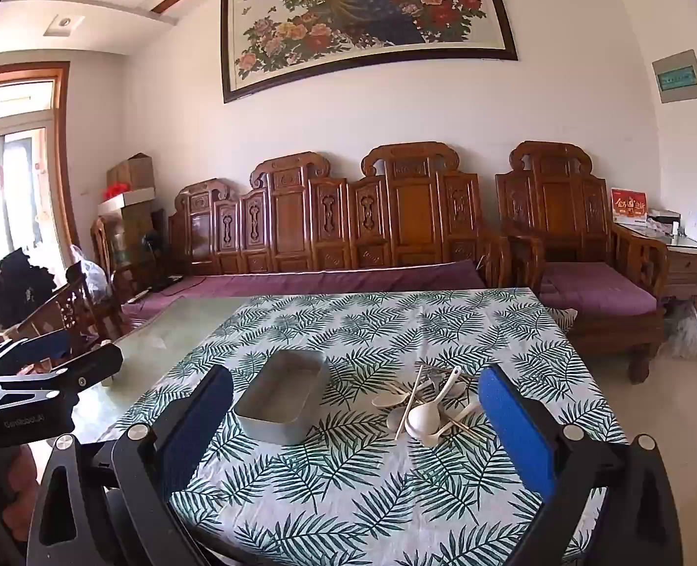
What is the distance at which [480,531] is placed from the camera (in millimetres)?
244

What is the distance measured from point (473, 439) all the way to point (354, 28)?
1.945 metres

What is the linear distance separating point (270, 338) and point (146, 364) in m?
0.384

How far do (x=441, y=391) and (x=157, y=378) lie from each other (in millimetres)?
671

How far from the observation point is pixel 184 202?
1.927 m

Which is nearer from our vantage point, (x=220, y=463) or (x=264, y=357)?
(x=220, y=463)

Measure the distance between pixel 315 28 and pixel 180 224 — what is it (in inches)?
64.44

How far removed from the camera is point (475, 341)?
642 millimetres

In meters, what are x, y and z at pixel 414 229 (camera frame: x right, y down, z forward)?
(0.344, -0.279, 1.539)

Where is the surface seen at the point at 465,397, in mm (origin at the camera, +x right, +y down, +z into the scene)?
(208, 204, 484)

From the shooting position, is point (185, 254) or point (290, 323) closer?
point (290, 323)

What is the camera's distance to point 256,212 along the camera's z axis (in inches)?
70.16

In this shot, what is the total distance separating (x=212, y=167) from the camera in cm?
183.0

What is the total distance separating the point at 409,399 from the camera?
0.508 meters

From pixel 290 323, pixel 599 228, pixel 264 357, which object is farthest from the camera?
pixel 599 228

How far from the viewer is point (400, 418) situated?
0.455m

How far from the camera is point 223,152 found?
177.0cm

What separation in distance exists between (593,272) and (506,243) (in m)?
0.638

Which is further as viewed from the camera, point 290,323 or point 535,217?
point 535,217

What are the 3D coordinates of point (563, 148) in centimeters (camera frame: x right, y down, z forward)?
(116.6, -73.7, 122.1)

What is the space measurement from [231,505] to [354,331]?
0.522m

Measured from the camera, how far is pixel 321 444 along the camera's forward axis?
43.1 cm

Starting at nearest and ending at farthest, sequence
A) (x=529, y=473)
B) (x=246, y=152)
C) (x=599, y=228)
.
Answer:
(x=529, y=473)
(x=599, y=228)
(x=246, y=152)
